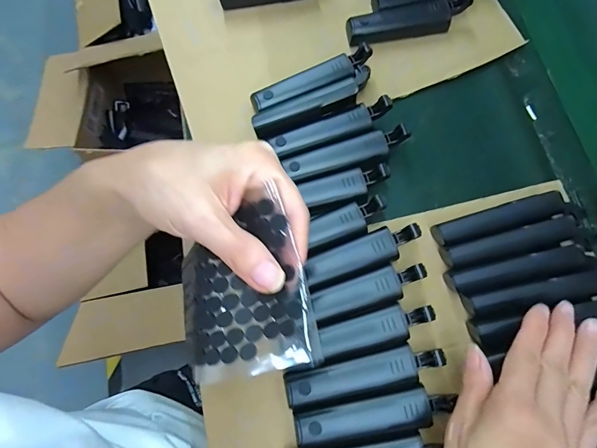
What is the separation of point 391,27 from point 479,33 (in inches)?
3.95

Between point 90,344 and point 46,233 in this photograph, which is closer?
point 46,233

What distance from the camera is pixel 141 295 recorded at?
741mm

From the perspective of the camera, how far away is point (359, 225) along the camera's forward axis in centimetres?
34.3

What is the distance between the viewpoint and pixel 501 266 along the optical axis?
1.006 ft

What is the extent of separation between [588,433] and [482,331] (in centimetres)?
9.3

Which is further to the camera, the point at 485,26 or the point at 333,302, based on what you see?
the point at 485,26

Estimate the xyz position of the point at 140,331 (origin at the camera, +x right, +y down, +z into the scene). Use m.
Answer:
(-0.283, 0.195, 0.669)

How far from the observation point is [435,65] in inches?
15.50

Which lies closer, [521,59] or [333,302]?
[333,302]

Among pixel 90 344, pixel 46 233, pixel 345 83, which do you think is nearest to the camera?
pixel 46 233

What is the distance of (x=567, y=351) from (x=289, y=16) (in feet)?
1.456

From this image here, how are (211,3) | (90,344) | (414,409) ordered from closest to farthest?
(414,409) < (211,3) < (90,344)

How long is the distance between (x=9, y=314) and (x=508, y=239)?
41.7cm

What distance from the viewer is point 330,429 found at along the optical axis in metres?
0.296

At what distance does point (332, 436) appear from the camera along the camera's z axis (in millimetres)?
295

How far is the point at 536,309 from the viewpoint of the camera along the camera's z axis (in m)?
0.256

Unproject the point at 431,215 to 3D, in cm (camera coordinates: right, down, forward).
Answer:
(13.4, -0.8, 35.2)

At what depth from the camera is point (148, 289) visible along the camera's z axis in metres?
0.747

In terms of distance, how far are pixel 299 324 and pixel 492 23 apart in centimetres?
40.5

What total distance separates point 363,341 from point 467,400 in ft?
0.313

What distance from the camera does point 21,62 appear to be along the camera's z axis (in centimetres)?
133.2

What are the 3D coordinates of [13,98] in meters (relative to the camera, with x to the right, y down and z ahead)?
(-1.015, -0.448, 1.354)
